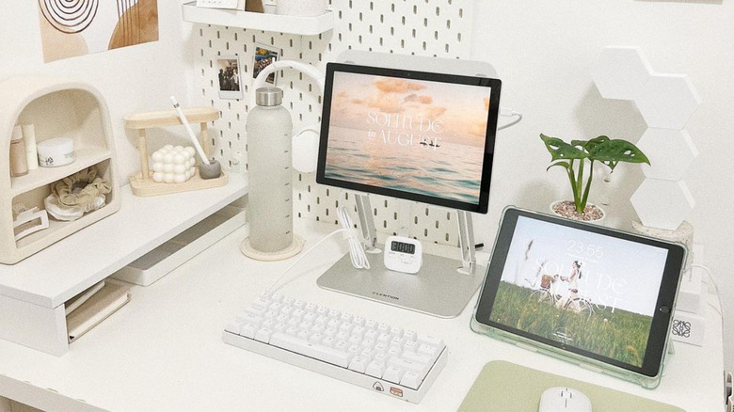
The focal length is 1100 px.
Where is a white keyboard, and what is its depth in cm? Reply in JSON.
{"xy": [340, 344], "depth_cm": 138.8}
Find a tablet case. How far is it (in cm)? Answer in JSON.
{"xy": [559, 351], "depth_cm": 140.3}
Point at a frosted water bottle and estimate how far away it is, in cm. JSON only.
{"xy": [270, 178], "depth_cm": 162.8}
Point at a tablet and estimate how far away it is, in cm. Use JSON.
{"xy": [582, 293], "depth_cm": 142.0}
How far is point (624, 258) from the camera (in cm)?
141.5
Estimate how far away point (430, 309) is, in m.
1.510
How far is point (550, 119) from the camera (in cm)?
161.0
